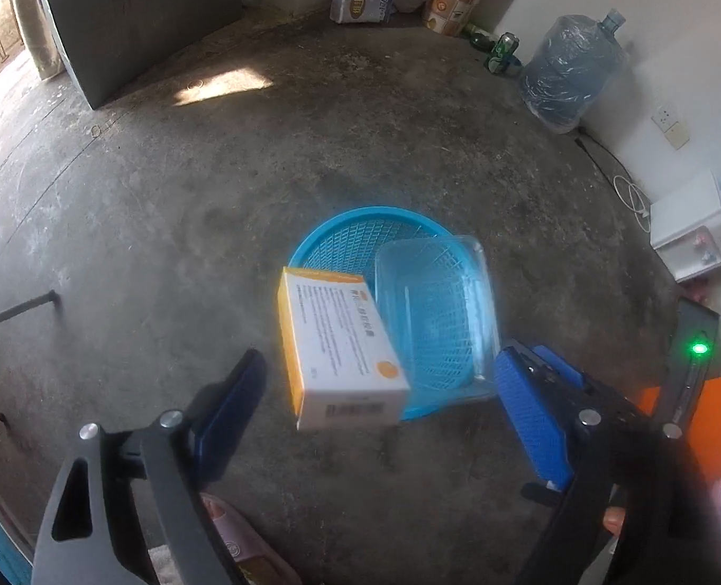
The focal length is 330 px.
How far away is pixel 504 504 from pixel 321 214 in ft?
2.319

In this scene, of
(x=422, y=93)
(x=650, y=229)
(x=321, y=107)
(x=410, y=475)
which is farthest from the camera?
(x=650, y=229)

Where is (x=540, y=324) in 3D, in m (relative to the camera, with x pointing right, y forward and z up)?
(0.398, 0.642, -0.077)

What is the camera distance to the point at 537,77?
0.761m

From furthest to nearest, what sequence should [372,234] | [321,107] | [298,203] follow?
[321,107], [298,203], [372,234]

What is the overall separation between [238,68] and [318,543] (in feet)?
3.513

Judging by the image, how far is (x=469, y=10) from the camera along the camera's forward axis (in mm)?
765

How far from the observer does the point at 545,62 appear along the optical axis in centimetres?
69.9

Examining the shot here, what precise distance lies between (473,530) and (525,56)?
58.35 inches

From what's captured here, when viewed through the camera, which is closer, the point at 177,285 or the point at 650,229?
the point at 177,285

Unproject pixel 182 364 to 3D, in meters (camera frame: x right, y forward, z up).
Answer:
(-0.304, 0.486, -0.126)

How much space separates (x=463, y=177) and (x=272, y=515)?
80.1cm

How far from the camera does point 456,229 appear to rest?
65.4 cm

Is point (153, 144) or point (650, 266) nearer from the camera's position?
point (153, 144)

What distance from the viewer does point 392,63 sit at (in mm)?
763

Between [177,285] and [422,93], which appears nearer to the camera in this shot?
[177,285]

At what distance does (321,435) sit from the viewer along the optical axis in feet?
1.658

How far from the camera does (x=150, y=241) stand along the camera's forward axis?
52.1 cm

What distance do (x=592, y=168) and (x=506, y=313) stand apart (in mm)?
704

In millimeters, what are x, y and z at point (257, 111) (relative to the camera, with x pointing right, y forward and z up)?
(-241, 633, 405)

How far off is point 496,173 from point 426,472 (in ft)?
2.285

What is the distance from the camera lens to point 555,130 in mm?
845

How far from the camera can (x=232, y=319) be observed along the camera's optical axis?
523 millimetres
